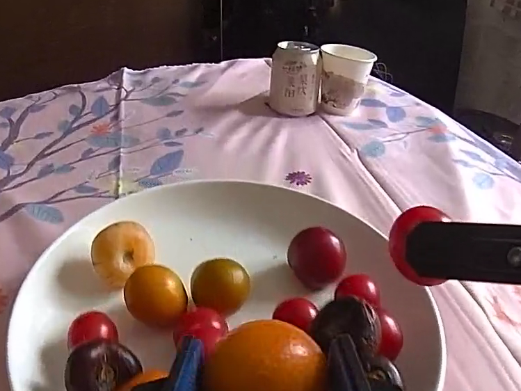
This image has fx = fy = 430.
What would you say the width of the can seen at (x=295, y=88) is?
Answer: Approx. 0.061 meters
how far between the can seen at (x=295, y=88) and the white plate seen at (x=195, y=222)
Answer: Approx. 0.275 meters
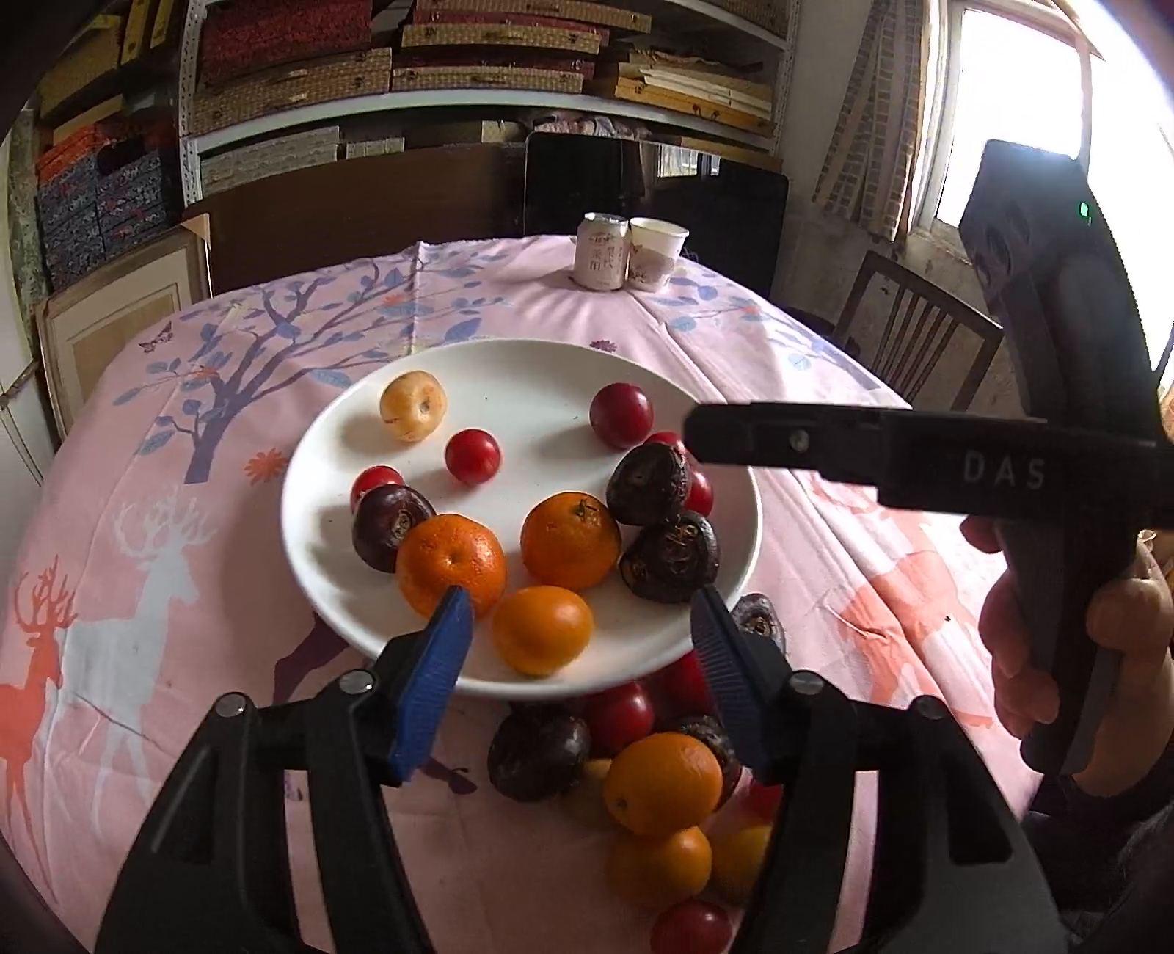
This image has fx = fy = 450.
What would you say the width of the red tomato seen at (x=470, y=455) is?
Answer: Approx. 0.031 meters
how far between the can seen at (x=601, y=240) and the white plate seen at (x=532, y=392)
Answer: Approx. 0.274 meters
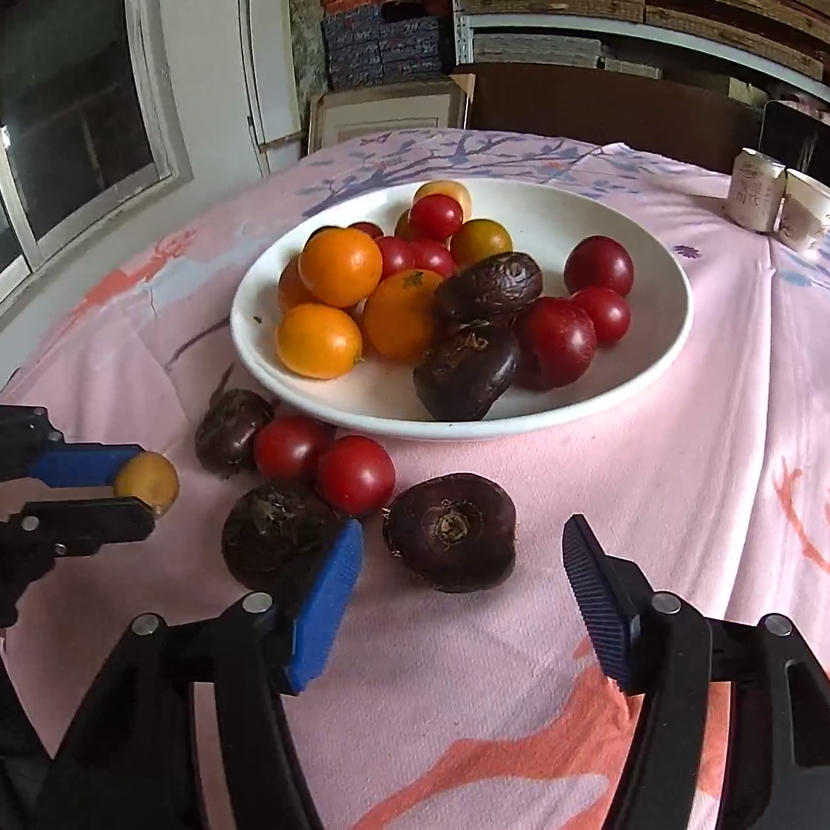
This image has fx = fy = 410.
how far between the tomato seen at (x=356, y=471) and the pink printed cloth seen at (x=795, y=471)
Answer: Approx. 0.195 meters
